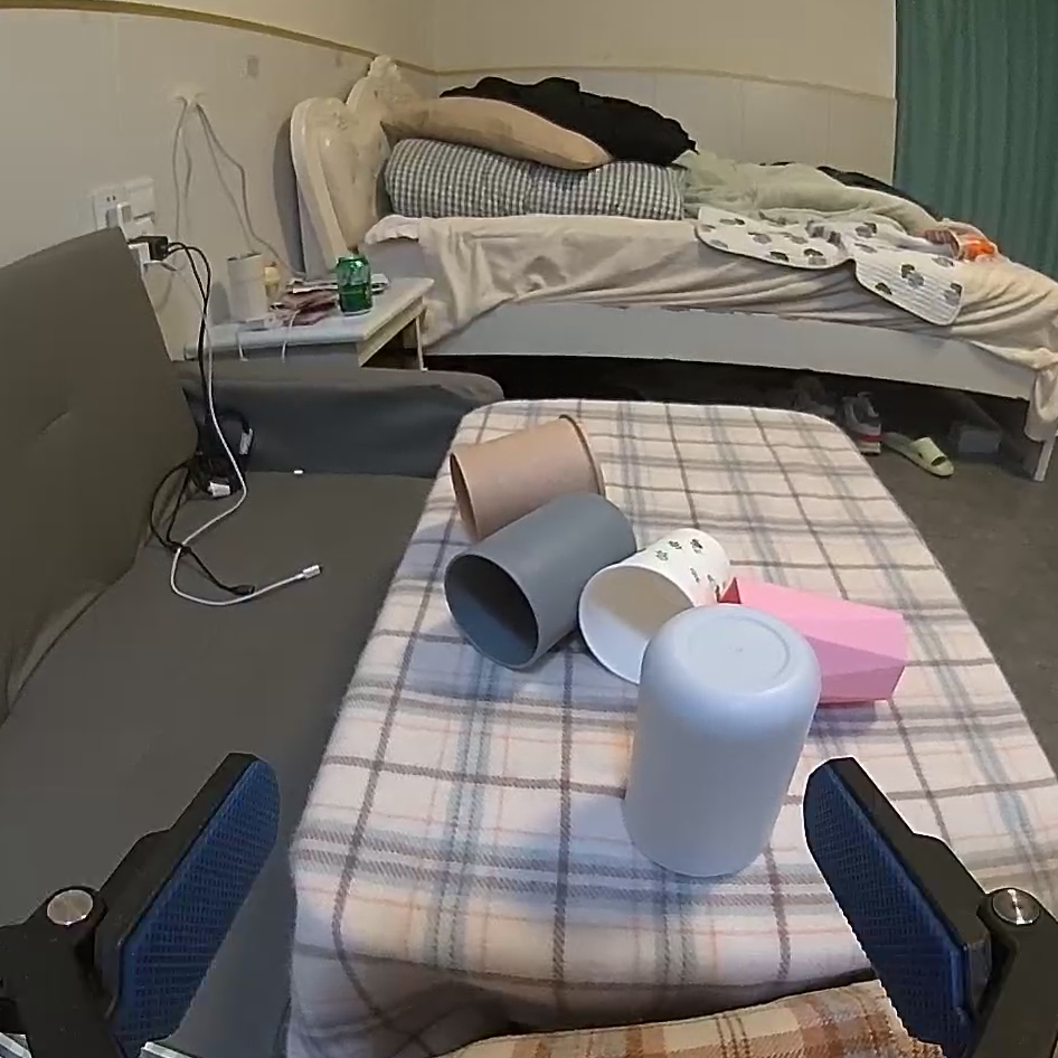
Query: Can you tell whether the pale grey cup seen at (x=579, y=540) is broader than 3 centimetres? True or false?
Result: true
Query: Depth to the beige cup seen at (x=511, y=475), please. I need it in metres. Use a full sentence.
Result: The beige cup seen at (x=511, y=475) lies at roughly 0.443 metres from the camera.
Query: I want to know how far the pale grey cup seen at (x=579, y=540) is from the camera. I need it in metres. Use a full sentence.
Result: Seen from the camera, the pale grey cup seen at (x=579, y=540) lies at a depth of 0.386 metres.
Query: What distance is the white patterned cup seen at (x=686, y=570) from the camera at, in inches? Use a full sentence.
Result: Looking through the camera, the white patterned cup seen at (x=686, y=570) is about 14.1 inches away.
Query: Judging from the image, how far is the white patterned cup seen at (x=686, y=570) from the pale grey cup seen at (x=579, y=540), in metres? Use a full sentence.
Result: A string stretched from the white patterned cup seen at (x=686, y=570) to the pale grey cup seen at (x=579, y=540) would measure 0.064 metres.
